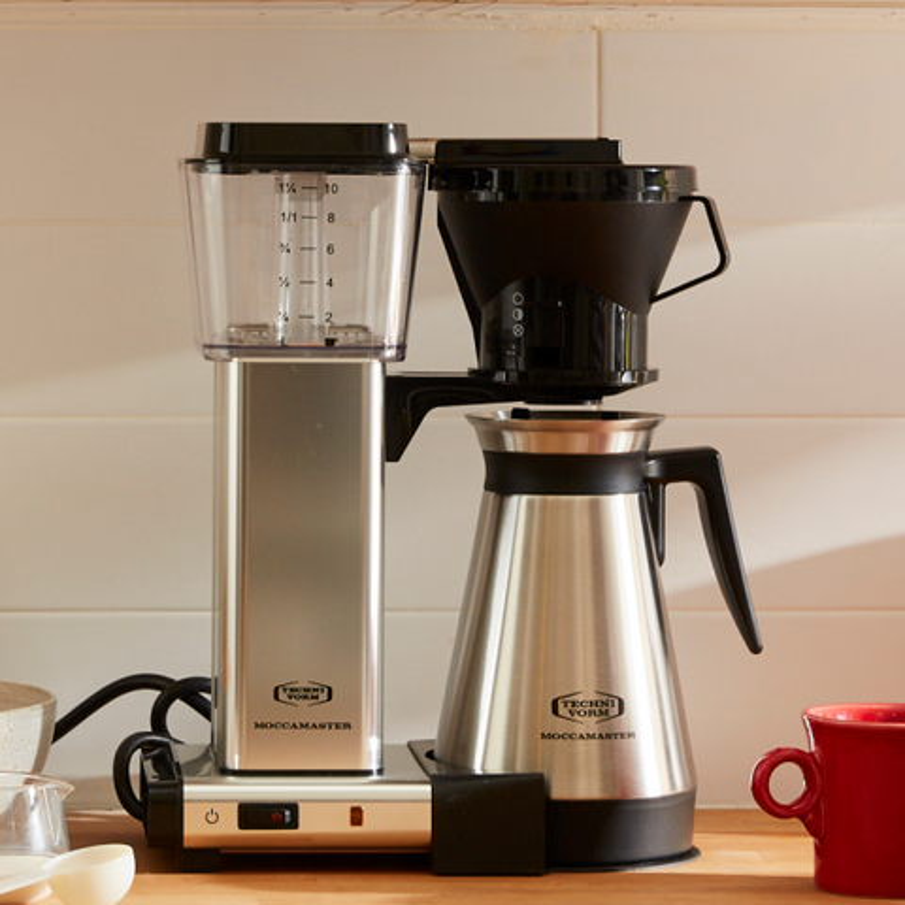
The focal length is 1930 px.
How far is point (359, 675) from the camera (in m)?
1.009
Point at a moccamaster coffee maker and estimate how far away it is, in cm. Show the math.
Pixel: (543, 513)
Edge pixels: (402, 129), (453, 870)
Apparent size = √((453 - 402)² + (870 - 129)²) = 743 px
Physical size ≈ 38.8 cm
Depth = focal length × physical size / apparent size = 1930 × 38.8 / 743 = 100.8 cm
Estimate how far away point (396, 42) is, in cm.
119.3
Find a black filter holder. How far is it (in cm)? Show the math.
Pixel: (562, 255)
Edge pixels: (468, 142), (653, 379)
Apparent size = √((653 - 468)² + (379 - 142)²) = 301 px
Physical size ≈ 15.7 cm
Depth = focal length × physical size / apparent size = 1930 × 15.7 / 301 = 100.7 cm
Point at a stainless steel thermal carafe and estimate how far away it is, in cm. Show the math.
Pixel: (583, 628)
Edge pixels: (575, 413), (591, 862)
Apparent size = √((591 - 575)² + (862 - 413)²) = 449 px
Physical size ≈ 23.5 cm
Depth = focal length × physical size / apparent size = 1930 × 23.5 / 449 = 101.0 cm
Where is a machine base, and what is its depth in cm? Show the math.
Pixel: (402, 817)
Edge pixels: (142, 798), (689, 836)
Apparent size = √((689 - 142)² + (836 - 798)²) = 548 px
Physical size ≈ 28.1 cm
Depth = focal length × physical size / apparent size = 1930 × 28.1 / 548 = 99.0 cm
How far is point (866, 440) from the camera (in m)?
1.213
